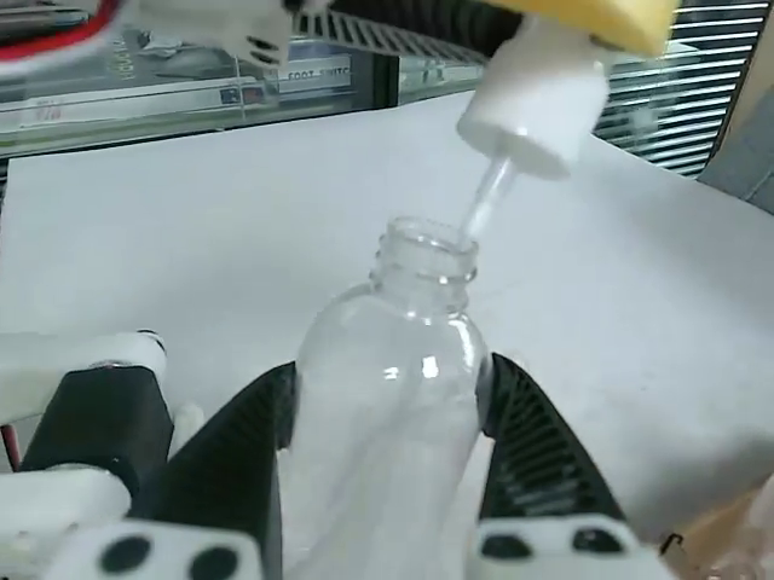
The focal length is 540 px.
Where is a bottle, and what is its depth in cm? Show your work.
Position in the image: (393, 361)
Edge pixels: (300, 389), (477, 418)
Apparent size = √((477 − 300)² + (418 − 389)²) = 179 px
Physical size ≈ 4.1 cm
Distance from the camera = focal length × physical size ÷ apparent size = 540 × 4.1 ÷ 179 = 12.4 cm
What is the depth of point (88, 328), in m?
0.352
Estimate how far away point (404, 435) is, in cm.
12.5
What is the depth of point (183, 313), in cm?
36.5
